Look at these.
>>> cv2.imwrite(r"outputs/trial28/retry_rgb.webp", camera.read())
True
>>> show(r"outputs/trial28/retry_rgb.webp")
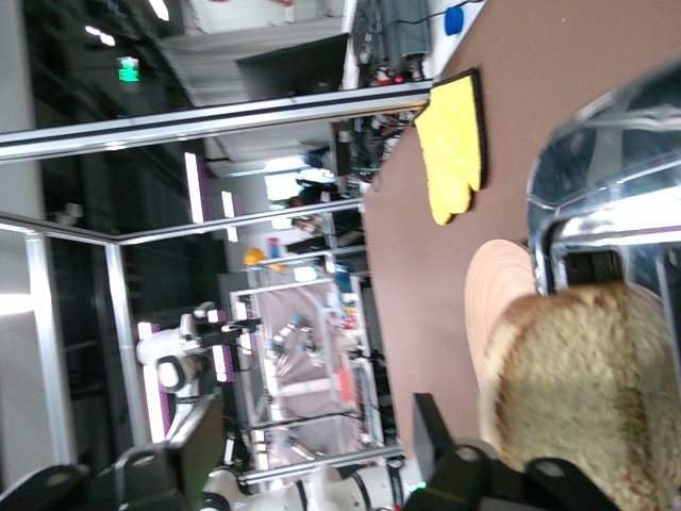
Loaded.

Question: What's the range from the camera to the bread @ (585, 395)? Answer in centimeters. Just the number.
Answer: 15.7

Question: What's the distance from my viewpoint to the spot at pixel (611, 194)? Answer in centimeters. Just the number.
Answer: 14.2

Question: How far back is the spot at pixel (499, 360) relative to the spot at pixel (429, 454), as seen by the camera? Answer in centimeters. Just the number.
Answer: 6.2

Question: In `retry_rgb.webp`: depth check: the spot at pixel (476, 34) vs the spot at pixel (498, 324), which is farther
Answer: spot at pixel (476, 34)

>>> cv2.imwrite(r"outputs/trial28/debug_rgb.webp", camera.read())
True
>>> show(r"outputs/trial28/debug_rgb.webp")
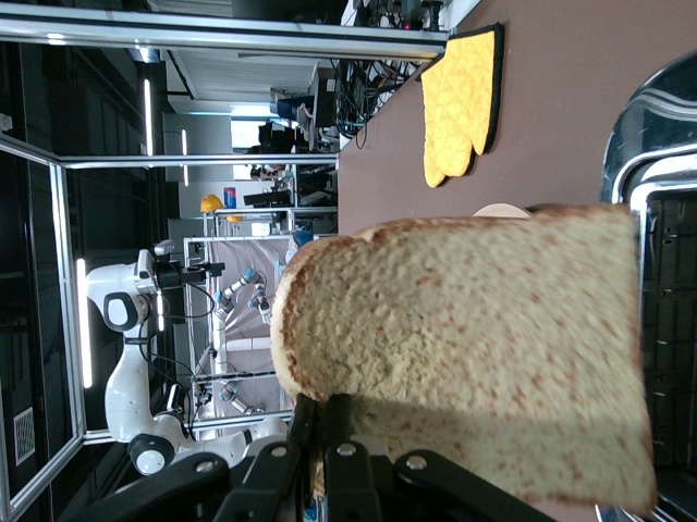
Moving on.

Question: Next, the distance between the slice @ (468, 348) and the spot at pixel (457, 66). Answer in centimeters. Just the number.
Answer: 64.4

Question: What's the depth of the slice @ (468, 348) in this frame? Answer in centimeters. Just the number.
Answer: 16.2

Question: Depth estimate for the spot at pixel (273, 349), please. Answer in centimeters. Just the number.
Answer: 16.2

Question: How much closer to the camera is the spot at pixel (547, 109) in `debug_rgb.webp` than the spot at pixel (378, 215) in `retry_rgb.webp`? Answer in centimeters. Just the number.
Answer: 108.1

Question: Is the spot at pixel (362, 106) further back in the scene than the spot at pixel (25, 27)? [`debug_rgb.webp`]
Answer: Yes.

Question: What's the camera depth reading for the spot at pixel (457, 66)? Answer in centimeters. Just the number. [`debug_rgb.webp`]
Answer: 68.5

